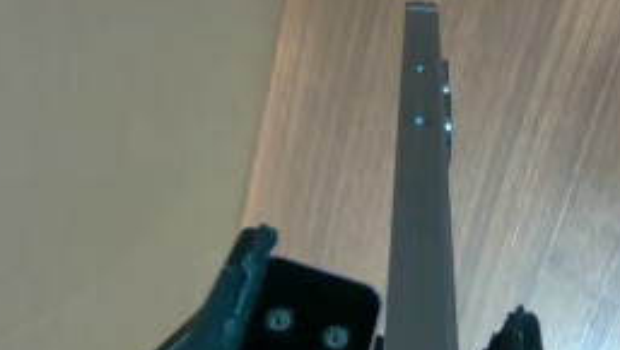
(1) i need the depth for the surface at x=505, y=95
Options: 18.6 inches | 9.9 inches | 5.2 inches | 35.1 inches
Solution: 18.6 inches
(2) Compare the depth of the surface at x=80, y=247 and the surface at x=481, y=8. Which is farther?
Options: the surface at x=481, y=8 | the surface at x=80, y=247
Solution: the surface at x=80, y=247
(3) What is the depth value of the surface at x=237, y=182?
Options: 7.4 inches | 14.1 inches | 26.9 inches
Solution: 26.9 inches
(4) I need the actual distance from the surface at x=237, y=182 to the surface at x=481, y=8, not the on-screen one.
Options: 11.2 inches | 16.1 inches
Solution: 11.2 inches
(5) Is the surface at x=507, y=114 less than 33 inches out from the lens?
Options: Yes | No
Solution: Yes
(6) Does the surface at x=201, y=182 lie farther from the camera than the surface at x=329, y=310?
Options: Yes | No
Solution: Yes
